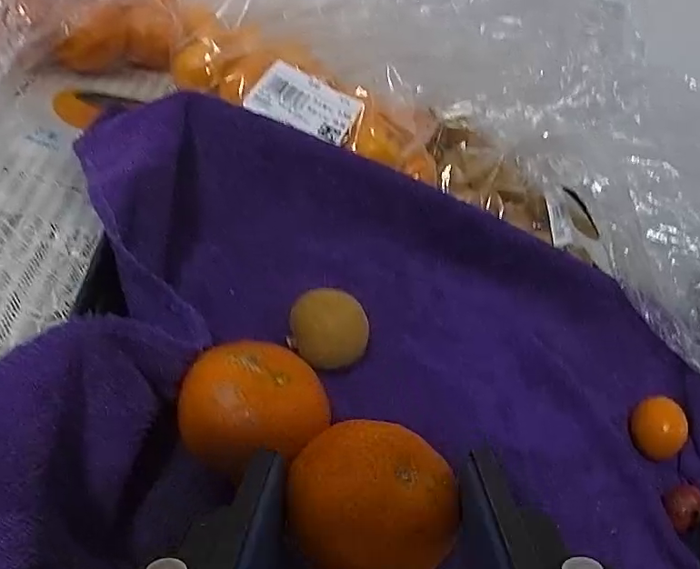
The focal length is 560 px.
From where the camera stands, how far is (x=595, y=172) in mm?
330

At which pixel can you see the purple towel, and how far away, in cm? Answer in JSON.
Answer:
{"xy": [427, 274], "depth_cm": 27.1}

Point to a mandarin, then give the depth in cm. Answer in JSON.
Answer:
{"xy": [373, 504], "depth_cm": 10.9}

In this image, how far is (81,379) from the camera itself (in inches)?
4.56

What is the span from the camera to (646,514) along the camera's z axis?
217mm

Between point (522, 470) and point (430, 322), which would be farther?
point (430, 322)

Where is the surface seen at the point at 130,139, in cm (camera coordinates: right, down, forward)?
(-8.0, -5.3, 18.8)

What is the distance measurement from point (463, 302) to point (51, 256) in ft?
0.610

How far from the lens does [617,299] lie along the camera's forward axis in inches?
11.88

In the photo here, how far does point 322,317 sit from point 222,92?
16.8 centimetres

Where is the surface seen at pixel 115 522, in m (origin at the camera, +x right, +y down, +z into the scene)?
(-0.056, 0.056, 0.116)

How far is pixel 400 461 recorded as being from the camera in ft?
0.381

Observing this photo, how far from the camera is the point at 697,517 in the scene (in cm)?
21.1

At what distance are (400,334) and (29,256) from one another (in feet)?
0.484

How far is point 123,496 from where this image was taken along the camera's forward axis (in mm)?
120

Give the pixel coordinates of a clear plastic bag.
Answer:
(236, 56)

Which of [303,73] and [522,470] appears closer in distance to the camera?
[522,470]

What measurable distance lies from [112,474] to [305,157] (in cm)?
16.4

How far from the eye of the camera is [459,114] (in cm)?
34.7

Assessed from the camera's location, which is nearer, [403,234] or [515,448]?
[515,448]
